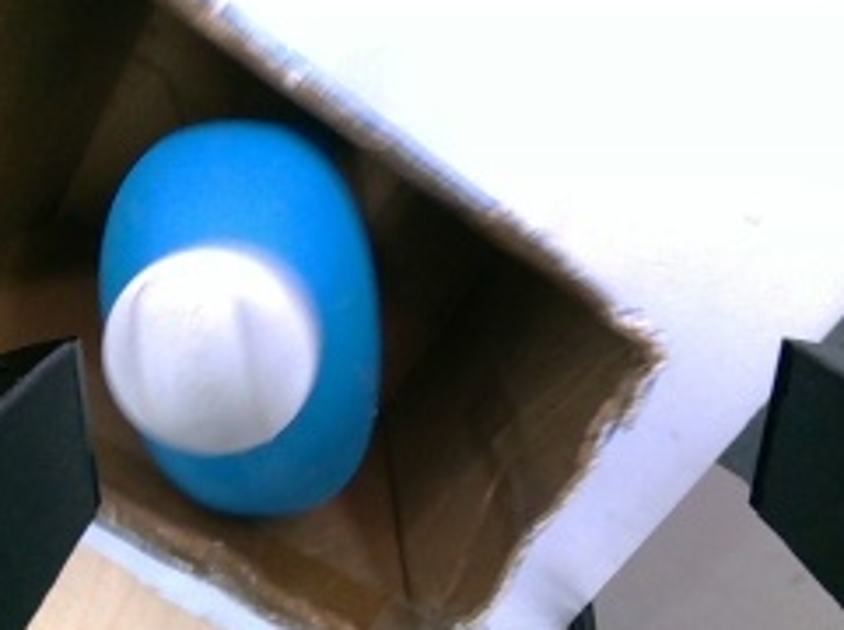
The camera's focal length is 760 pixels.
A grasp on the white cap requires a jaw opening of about three centimetres.
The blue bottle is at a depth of eleven centimetres.
